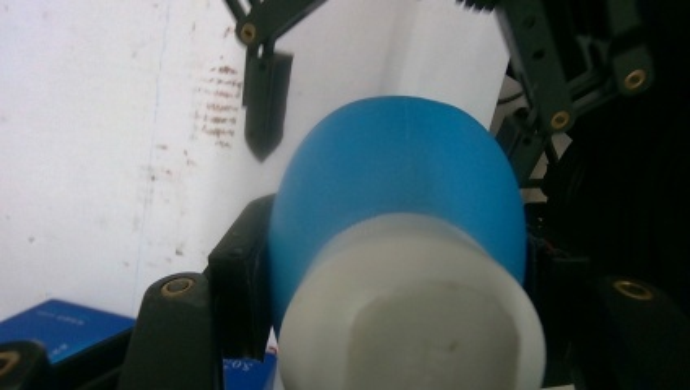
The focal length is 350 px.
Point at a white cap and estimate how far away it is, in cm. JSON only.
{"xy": [410, 316], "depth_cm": 5.3}
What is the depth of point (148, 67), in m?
0.32
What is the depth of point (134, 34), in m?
0.32
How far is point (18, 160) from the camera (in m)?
0.34
